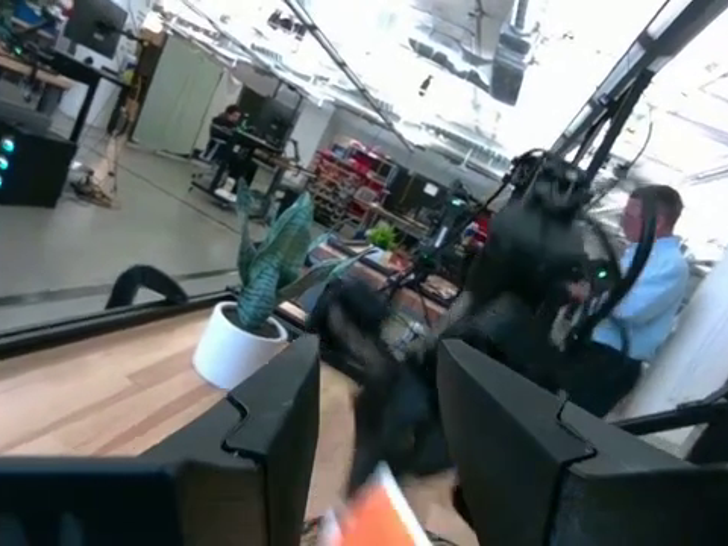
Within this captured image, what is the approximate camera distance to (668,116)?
392.5cm

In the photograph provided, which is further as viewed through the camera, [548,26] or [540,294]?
[548,26]

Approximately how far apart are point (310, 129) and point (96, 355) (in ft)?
15.915

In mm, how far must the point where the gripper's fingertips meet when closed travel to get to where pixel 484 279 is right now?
224

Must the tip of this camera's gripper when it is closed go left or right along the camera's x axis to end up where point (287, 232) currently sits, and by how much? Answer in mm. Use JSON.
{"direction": "left", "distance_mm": 91}

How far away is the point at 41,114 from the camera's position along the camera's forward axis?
3398 mm

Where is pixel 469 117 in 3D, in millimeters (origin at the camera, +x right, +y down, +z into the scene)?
(1033, -1532, 4889)

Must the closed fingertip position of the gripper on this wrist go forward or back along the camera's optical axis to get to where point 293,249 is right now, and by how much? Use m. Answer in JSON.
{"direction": "forward", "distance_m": 0.439}

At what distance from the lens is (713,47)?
317.1 centimetres

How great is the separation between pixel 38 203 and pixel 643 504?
397.6 cm

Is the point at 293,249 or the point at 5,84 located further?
the point at 5,84

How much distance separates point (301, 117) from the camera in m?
5.081

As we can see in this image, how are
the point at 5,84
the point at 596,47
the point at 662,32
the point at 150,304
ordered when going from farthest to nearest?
the point at 596,47 → the point at 5,84 → the point at 662,32 → the point at 150,304

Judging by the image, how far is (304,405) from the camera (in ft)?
0.258

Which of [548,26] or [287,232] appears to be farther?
[548,26]

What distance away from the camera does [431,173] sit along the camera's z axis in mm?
5032

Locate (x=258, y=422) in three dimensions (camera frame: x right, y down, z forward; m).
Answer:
(-0.014, 0.020, 0.065)

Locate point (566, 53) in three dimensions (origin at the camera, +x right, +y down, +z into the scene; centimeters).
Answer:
(159.4, -173.0, 392.9)

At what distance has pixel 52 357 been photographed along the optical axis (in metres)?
0.467

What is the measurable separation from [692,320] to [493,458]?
438.1cm

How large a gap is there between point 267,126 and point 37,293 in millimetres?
3243

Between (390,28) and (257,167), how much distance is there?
1.905 m

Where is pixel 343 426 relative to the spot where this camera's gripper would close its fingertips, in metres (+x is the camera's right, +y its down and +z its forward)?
(-0.032, 0.175, 0.512)

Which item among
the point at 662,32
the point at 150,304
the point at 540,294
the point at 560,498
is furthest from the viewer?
the point at 662,32

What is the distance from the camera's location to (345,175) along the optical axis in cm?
497.0

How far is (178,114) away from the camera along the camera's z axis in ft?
15.985
